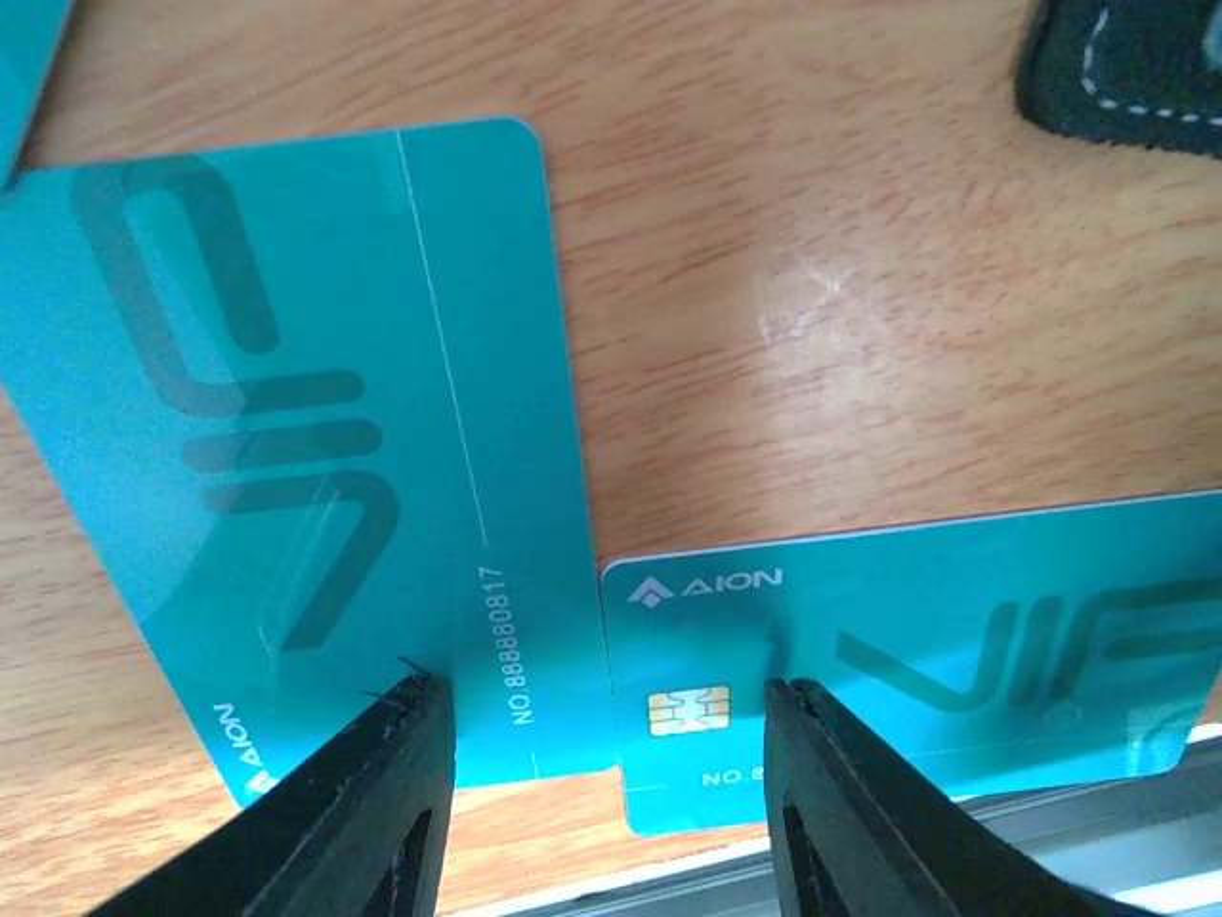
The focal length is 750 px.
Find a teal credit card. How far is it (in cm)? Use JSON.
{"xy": [287, 358], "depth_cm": 7.1}
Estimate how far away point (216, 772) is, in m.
0.10
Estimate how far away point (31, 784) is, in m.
0.10
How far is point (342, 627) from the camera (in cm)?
8.8
